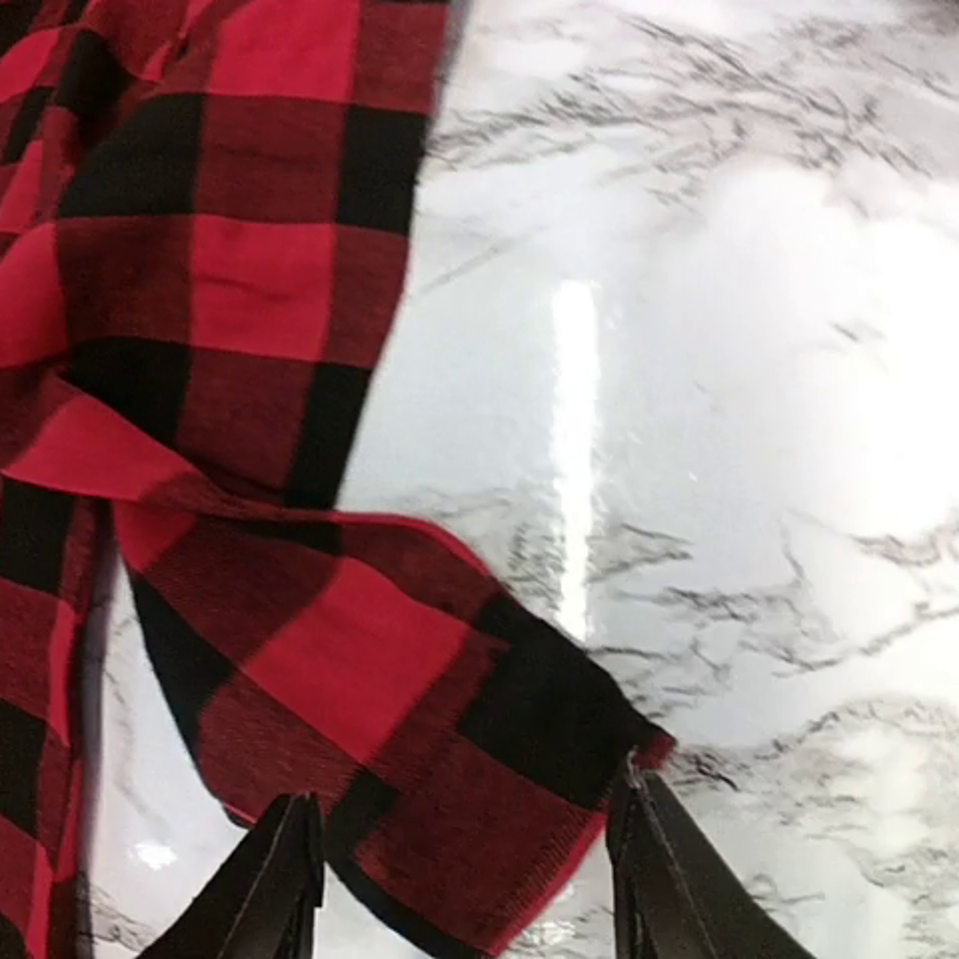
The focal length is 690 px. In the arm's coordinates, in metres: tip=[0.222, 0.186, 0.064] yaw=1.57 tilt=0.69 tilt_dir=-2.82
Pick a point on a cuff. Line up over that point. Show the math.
Cuff: at (418, 700)
Spot straight below the gripper: (495, 768)
Gap right in the image ≈ -0.016 m
Gap up in the image ≈ 0.014 m
Image right, in the arm's axes = (cos(yaw), sin(yaw)) = (cos(1.57), sin(1.57)) = (0.001, 1.000)
Image up, in the arm's axes = (-sin(yaw), cos(yaw)) = (-1.000, 0.001)
Move = gap right × image right + gap up × image up = -0.016 × (0.001, 1.000) + 0.014 × (-1.000, 0.001) = (-0.014, -0.016) m
New position = tip + move = (0.222, 0.186) + (-0.014, -0.016) = (0.208, 0.170) m
Length of the move = √((-0.014)² + (-0.016)²) = 0.021 m
Lined up to begin with (within 0.02 m)? 0.021 ≥ 0.02, so no
